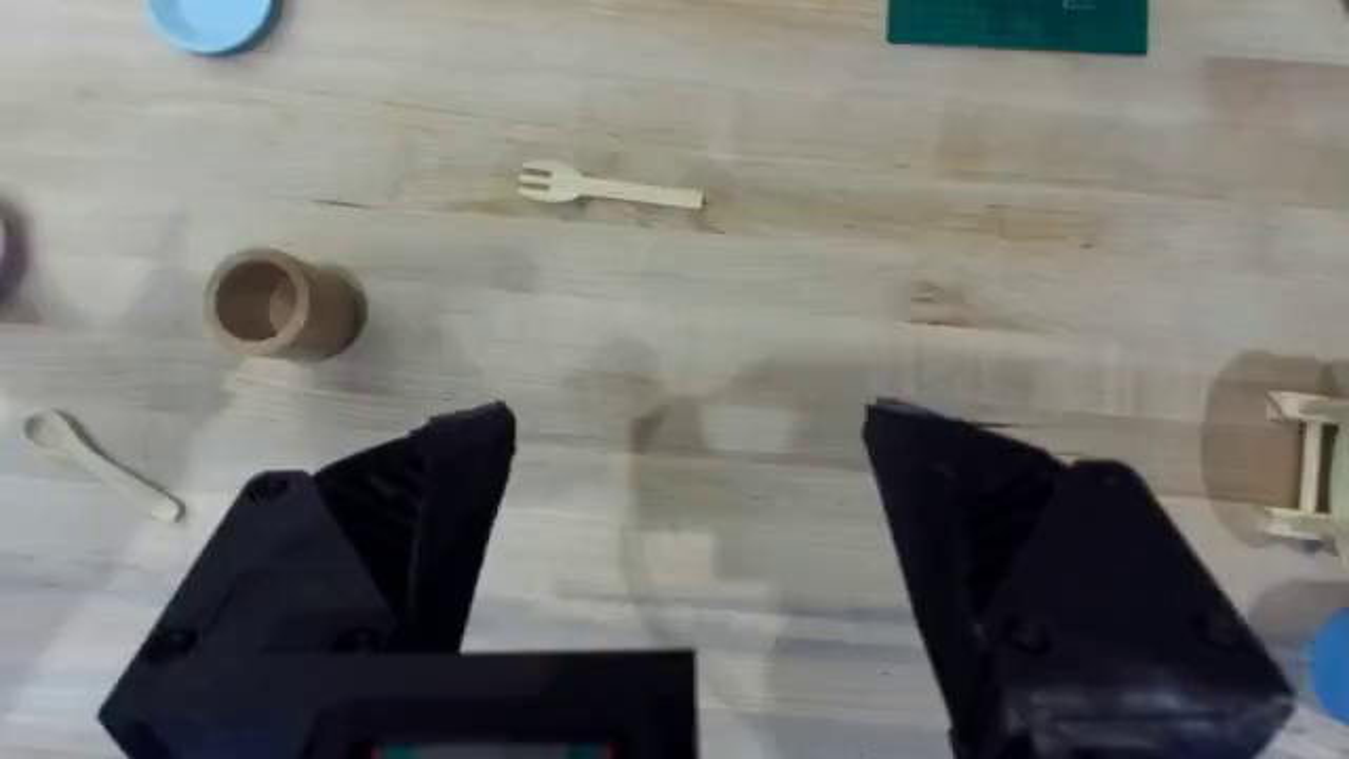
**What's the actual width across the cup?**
5.5 centimetres.

